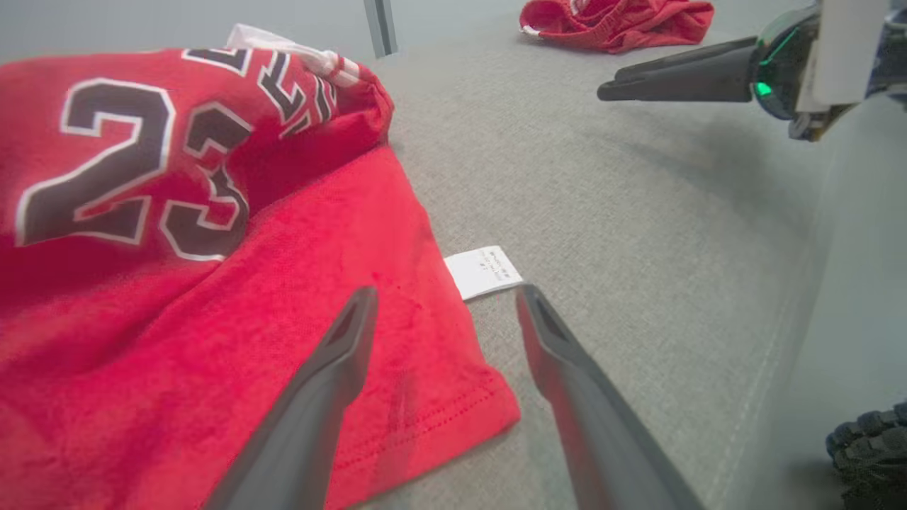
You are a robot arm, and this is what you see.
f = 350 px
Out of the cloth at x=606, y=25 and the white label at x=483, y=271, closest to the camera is the white label.
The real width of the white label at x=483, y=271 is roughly 2.9 centimetres.
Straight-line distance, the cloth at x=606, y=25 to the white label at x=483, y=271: 30.6 centimetres.
